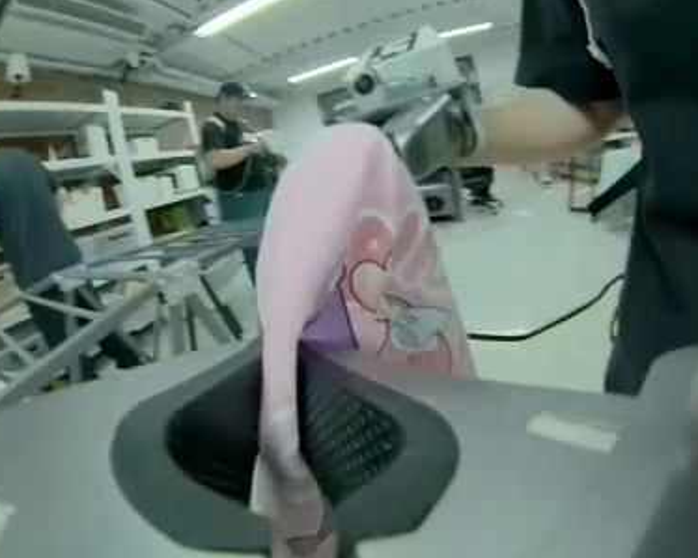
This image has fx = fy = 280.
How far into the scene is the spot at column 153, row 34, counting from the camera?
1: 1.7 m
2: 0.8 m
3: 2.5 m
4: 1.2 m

1

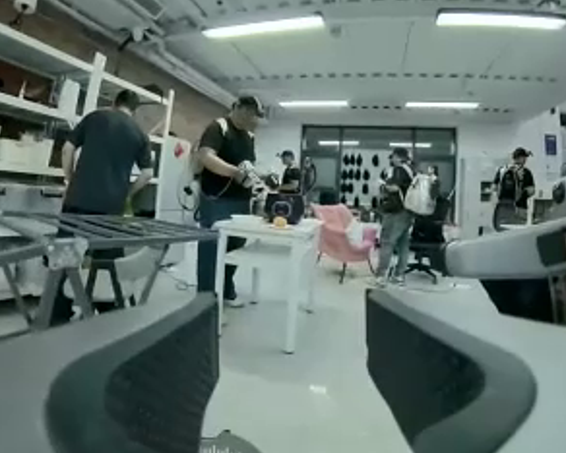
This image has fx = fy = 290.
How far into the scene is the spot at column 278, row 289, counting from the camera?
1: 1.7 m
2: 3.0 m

2

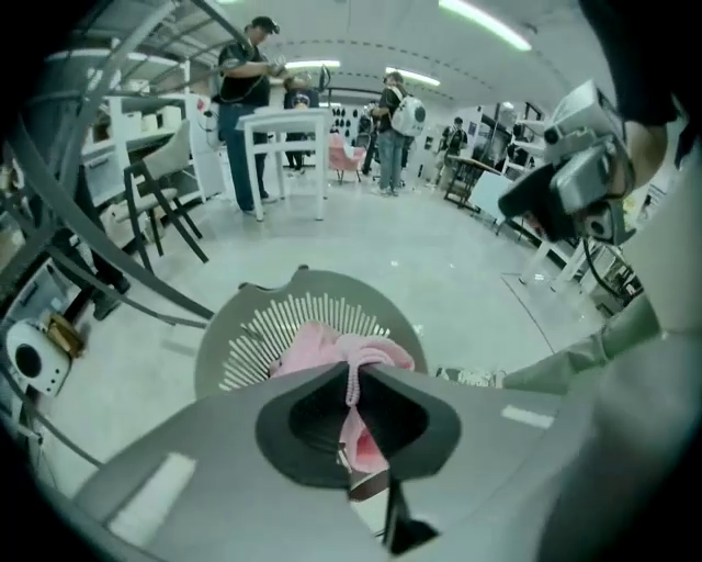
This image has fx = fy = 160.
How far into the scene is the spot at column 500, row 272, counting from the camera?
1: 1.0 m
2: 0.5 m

1

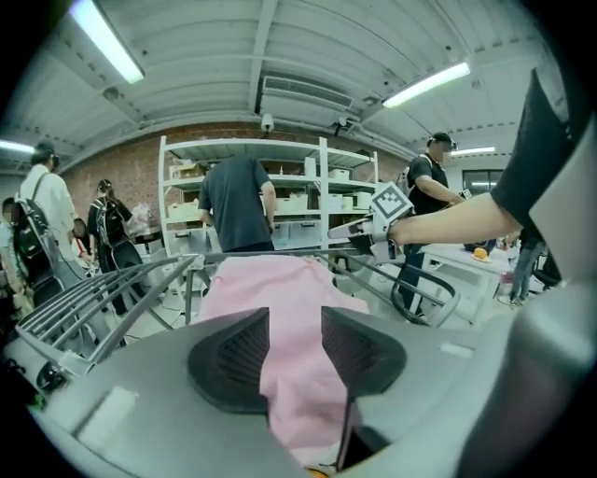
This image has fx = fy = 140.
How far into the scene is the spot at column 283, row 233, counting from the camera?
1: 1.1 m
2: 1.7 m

2

